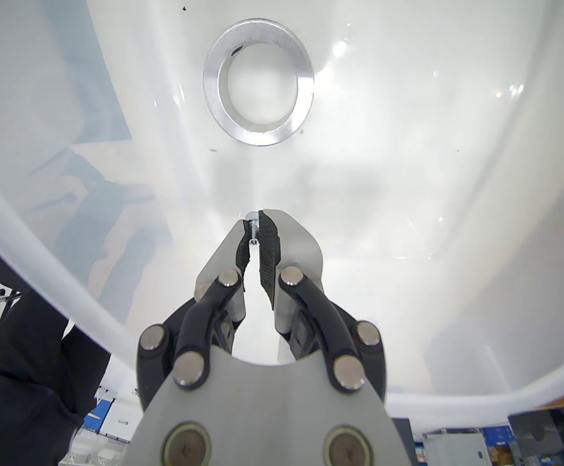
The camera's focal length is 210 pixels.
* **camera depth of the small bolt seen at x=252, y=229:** 13 cm
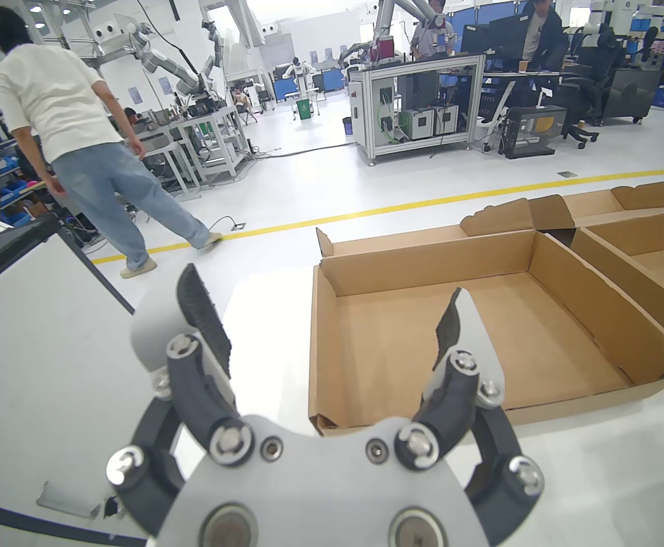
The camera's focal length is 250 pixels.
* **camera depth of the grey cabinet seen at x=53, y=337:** 35 cm
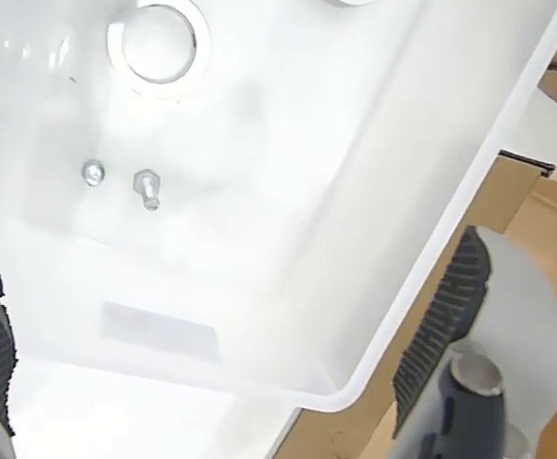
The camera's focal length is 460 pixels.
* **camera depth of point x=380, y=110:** 29 cm
